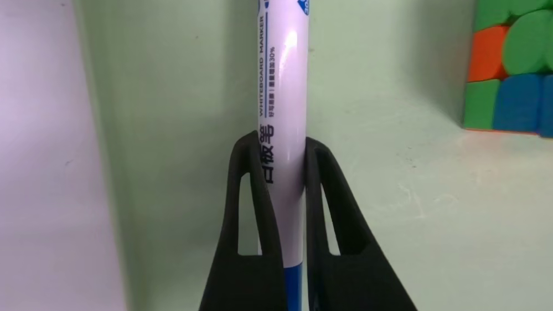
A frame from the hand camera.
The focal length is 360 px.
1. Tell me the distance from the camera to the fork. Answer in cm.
not in view
2. What distance separates the whiteboard marker at pixel (284,66) from the surface at (121,71) in cm?
6.4
